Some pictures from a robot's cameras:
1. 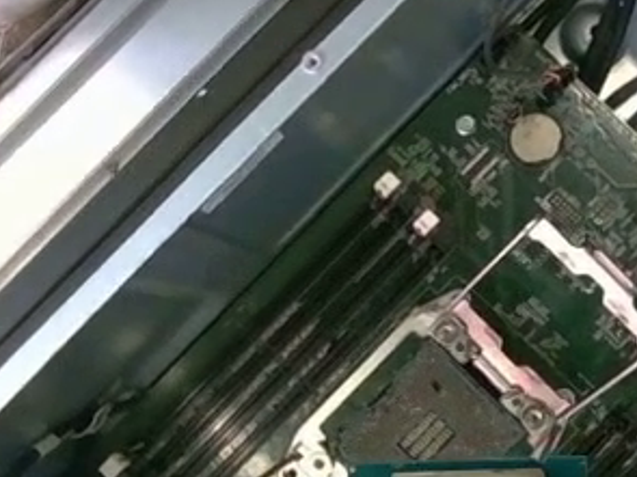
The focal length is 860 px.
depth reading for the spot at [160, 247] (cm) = 19.8
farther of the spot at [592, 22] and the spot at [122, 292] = spot at [592, 22]
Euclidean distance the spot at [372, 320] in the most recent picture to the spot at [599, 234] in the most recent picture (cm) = 9.5
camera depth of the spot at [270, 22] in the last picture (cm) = 19.4
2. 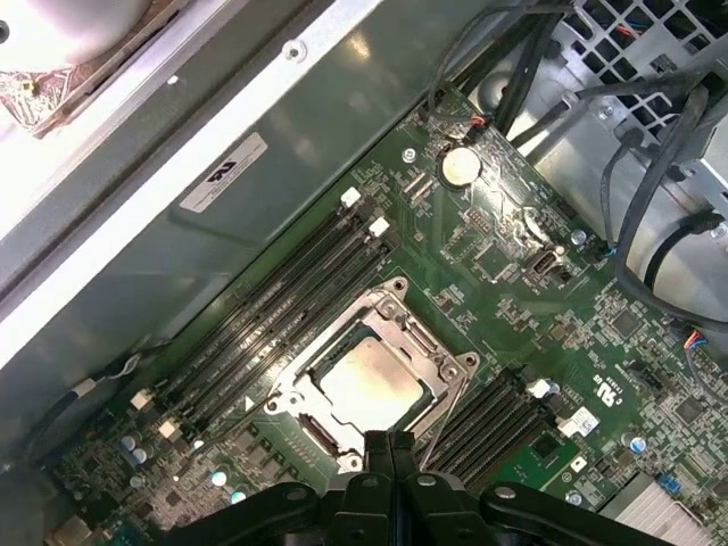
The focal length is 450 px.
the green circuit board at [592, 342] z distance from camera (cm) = 24.1
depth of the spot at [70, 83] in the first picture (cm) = 38.8
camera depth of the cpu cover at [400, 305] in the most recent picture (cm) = 23.7
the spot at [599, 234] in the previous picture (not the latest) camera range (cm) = 32.4
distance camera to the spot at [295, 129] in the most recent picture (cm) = 14.5
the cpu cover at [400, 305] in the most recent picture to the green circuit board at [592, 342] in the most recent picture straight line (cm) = 10.5
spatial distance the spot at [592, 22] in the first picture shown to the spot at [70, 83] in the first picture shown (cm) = 22.5
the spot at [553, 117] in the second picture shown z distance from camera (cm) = 25.5
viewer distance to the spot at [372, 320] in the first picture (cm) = 33.2
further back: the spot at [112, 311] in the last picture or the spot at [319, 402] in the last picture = spot at [319, 402] in the last picture
